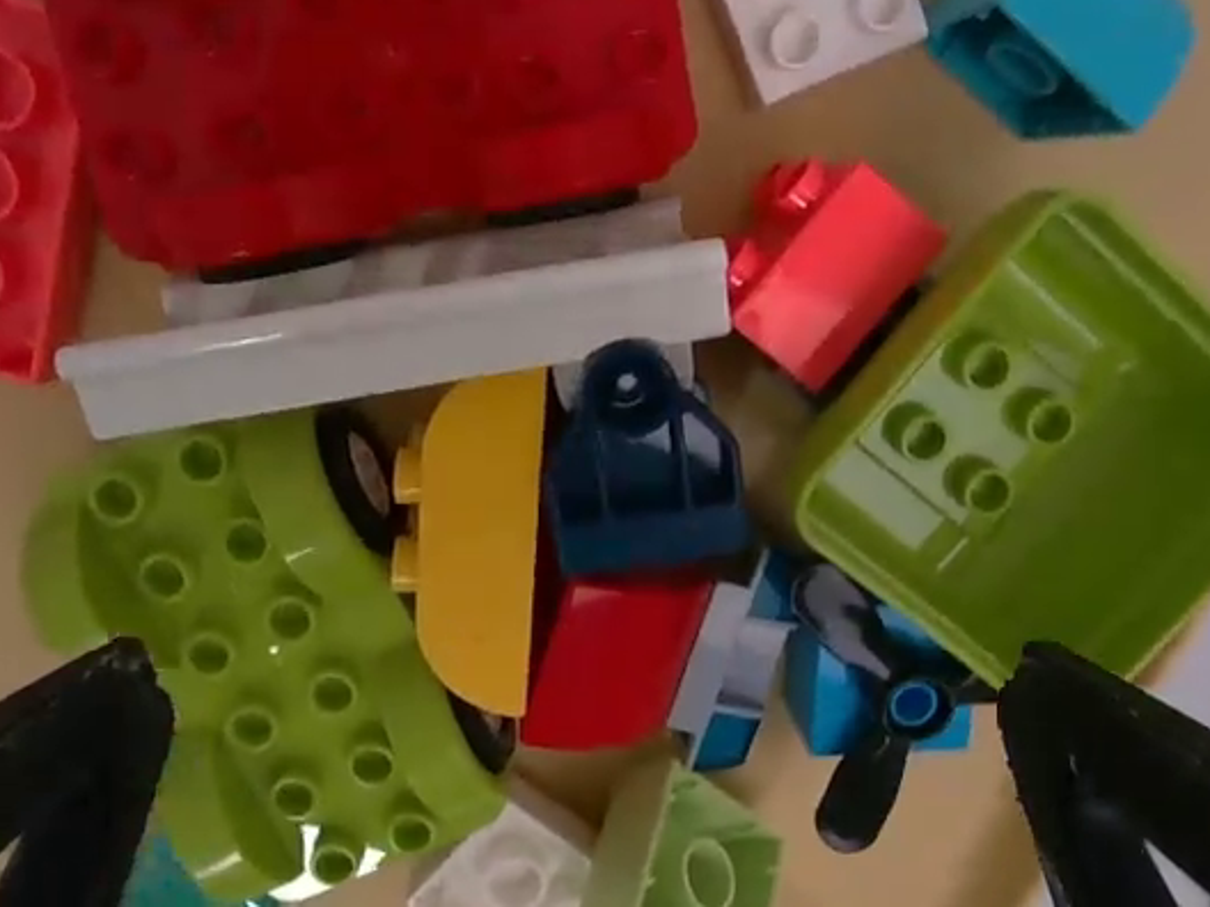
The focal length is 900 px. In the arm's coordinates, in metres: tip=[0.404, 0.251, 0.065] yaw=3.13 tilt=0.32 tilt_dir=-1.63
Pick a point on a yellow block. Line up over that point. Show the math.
Yellow block: pixel (473, 470)
Spot straight below the gripper: (574, 527)
Gap right in the picture ≈ -0.017 m
Gap up in the picture ≈ 0.011 m
Picture right, in the arm's axes = (cos(yaw), sin(yaw)) = (cos(3.13), sin(3.13)) = (-1.000, 0.012)
Picture up, in the arm's axes = (-sin(yaw), cos(yaw)) = (-0.012, -1.000)
Move = gap right · picture right + gap up · picture up = -0.017 · (-1.000, 0.012) + 0.011 · (-0.012, -1.000) = (0.017, -0.011) m
Target = tip + move = (0.404, 0.251) + (0.017, -0.011) = (0.421, 0.240) m
Length of the move = √(0.017² + (-0.011)²) = 0.02025 m
Already lined up (within 0.02 m)? 0.02025 ≥ 0.02, so no
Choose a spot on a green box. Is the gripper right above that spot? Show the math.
Green box: pixel (1053, 461)
Spot straight below the gripper: (574, 527)
Gap right in the picture ≈ 0.087 m
Gap up in the picture ≈ 0.007 m
Picture right, in the arm's axes = (cos(yaw), sin(yaw)) = (cos(3.13), sin(3.13)) = (-1.000, 0.012)
Picture up, in the arm's axes = (-sin(yaw), cos(yaw)) = (-0.012, -1.000)
Move = gap right · picture right + gap up · picture up = 0.087 · (-1.000, 0.012) + 0.007 · (-0.012, -1.000) = (-0.087, -0.006) m
Target = tip + move = (0.404, 0.251) + (-0.087, -0.006) = (0.317, 0.245) m
Length of the move = √((-0.087)² + (-0.006)²) = 0.087 m
Lined up (within 0.02 m)? 0.087 ≥ 0.02, so no
